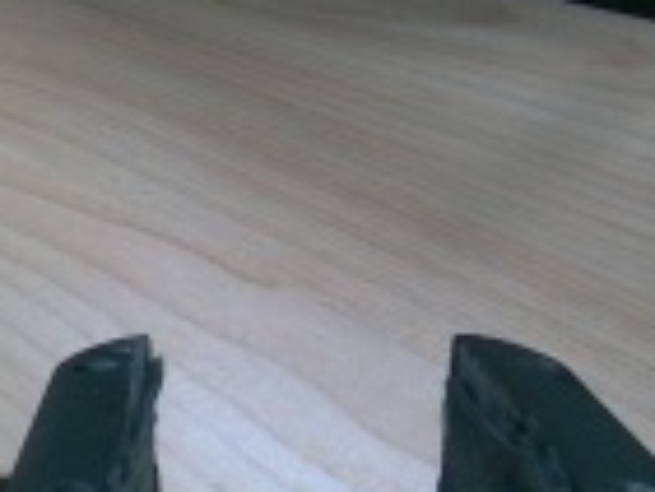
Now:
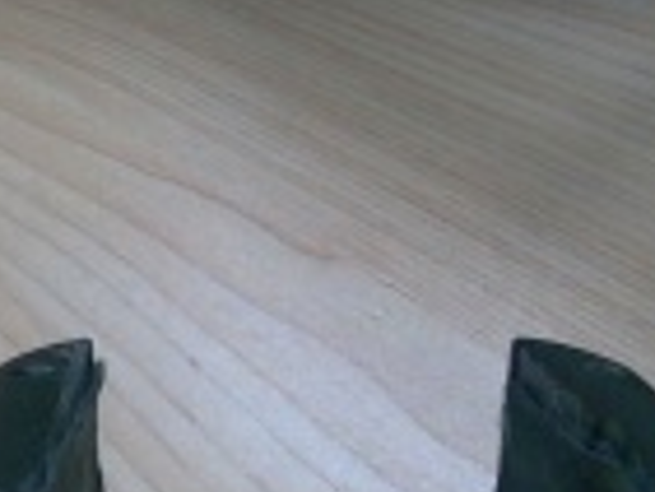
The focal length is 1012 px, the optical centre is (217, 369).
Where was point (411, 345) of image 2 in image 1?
[351, 357]
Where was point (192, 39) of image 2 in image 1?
[135, 96]
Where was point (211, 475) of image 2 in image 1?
[175, 486]
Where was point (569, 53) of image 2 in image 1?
[475, 93]
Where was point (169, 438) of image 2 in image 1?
hidden
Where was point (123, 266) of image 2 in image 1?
[81, 303]
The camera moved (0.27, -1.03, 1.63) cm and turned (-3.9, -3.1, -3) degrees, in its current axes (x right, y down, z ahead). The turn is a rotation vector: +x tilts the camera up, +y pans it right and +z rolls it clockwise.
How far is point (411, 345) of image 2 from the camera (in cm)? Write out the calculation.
Same point in image 1: (351, 357)
Lens distortion: small
With the camera's turn undone = (351, 357) rotated by (3.9, 3.1, 3) degrees = (410, 296)
Shift in y = 296 − 345 = -49 px
Pixels from centre = 296 − 369 = -73 px
Depth = (focal length × move down − pixels from centre × move ahead) ÷ shift = (1012 × (-1.03) − (-73) × 1.63) ÷ (-49) = (-1042.36 − (-118.99)) ÷ (-49) = -923.37 ÷ (-49) = 18.8 cm
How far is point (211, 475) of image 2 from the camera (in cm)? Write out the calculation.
Same point in image 1: (175, 486)
Lens distortion: small
With the camera's turn undone = (175, 486) rotated by (3.9, 3.1, 3) degrees = (226, 416)
Shift in y = 416 − 475 = -59 px
Pixels from centre = 416 − 369 = 47 px
Depth = (focal length × move down − pixels from centre × move ahead) ÷ shift = (1012 × (-1.03) − 47 × 1.63) ÷ (-59) = (-1042.36 − 76.61) ÷ (-59) = -1118.97 ÷ (-59) = 19.0 cm
